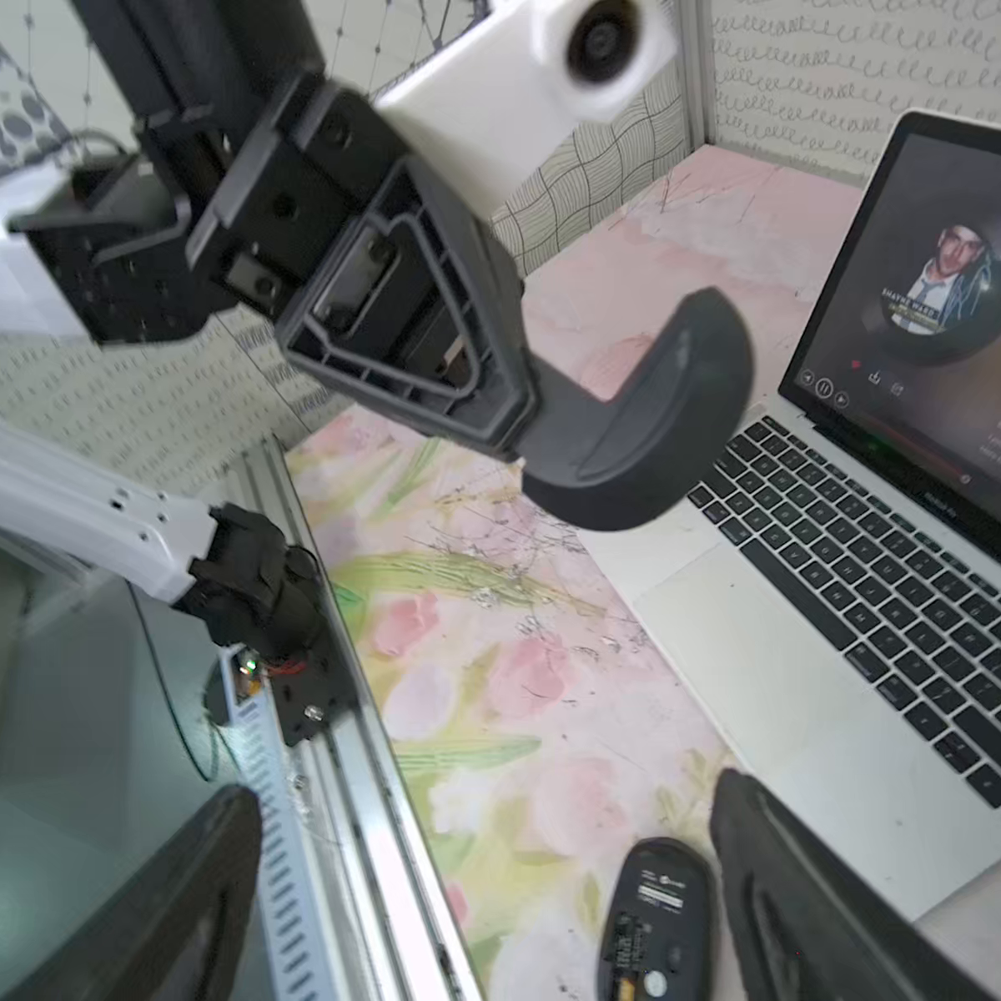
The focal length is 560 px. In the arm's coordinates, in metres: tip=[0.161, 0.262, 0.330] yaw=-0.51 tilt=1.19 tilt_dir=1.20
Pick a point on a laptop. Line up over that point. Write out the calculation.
Laptop: at (963, 578)
Going straight down, the gripper lands at: (653, 942)
Gap right in the picture ~ 0.230 m
Gap up in the picture ~ 0.175 m
Picture right, in the arm's axes = (cos(yaw), sin(yaw)) = (cos(-0.51), sin(-0.51)) = (0.873, -0.488)
Picture up, in the arm's axes = (-sin(yaw), cos(yaw)) = (0.488, 0.873)
Move = gap right * picture right + gap up * picture up = 0.230 * (0.873, -0.488) + 0.175 * (0.488, 0.873) = (0.286, 0.041) m
Target = tip + move = (0.161, 0.262) + (0.286, 0.041) = (0.447, 0.303) m
Distance to move = sqrt(0.286**2 + 0.041**2) = 0.289 m
Lined up before moving (within 0.02 m)? 0.289 >= 0.02, so no
